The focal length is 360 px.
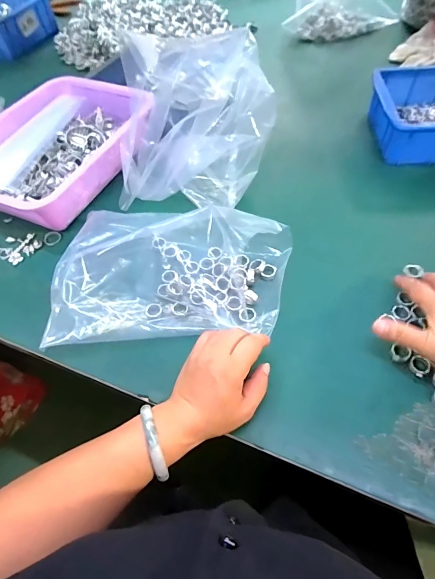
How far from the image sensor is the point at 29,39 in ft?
2.95

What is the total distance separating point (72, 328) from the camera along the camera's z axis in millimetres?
421

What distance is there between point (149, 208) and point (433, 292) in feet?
1.30

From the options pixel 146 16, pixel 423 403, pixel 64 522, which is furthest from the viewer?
pixel 146 16

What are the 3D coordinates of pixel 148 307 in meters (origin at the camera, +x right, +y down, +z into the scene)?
(-0.084, 0.022, 0.439)

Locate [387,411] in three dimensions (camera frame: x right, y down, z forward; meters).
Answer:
(0.171, 0.123, 0.360)

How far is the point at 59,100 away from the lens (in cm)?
62.0

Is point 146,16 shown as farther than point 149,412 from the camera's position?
Yes

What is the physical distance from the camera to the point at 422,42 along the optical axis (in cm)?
74.8

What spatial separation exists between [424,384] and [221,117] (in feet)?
1.28

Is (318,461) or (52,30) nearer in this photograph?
(318,461)

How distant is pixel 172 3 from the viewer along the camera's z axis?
3.027ft

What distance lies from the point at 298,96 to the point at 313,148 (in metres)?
0.17

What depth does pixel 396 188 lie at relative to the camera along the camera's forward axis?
0.54 m

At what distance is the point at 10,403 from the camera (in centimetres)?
104.8

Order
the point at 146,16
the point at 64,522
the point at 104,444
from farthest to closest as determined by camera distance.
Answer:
the point at 146,16 → the point at 104,444 → the point at 64,522

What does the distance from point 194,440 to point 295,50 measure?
2.805ft

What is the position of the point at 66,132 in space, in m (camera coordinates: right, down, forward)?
(-0.246, -0.256, 0.587)

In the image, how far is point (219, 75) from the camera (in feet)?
1.46

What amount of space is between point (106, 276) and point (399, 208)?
0.42m

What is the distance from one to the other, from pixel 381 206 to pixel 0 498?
0.55m

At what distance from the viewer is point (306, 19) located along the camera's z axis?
0.81m

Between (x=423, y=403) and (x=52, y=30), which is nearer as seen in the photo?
(x=423, y=403)
